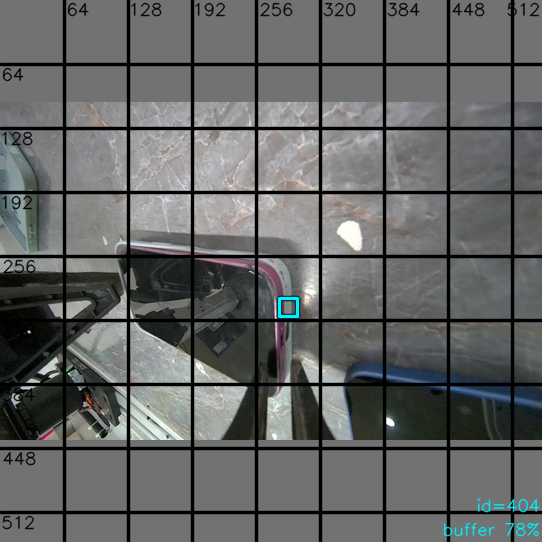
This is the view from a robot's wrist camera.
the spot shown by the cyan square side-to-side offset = Right 0.7 cm
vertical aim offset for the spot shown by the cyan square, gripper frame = Up 2.5 cm
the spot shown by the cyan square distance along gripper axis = 1.6 cm
